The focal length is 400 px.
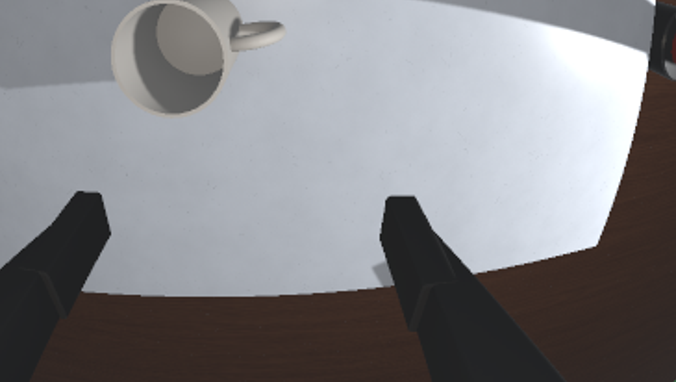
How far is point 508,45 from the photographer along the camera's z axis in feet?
1.124

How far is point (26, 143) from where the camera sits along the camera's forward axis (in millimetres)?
336

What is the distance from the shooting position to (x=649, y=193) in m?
1.482

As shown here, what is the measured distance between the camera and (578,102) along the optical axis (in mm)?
386

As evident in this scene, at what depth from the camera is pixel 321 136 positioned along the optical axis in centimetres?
37.1

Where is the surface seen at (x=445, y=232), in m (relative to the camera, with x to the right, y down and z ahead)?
(0.126, 0.050, 0.456)

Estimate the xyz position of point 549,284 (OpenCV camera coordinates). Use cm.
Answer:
(98.9, 45.6, 167.1)

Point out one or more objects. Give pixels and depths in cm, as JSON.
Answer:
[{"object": "mug", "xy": [182, 50], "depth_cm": 30.7}]

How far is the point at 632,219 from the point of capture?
1549 millimetres

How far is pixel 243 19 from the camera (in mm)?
304

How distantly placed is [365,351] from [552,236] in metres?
1.426

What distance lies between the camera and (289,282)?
472 millimetres
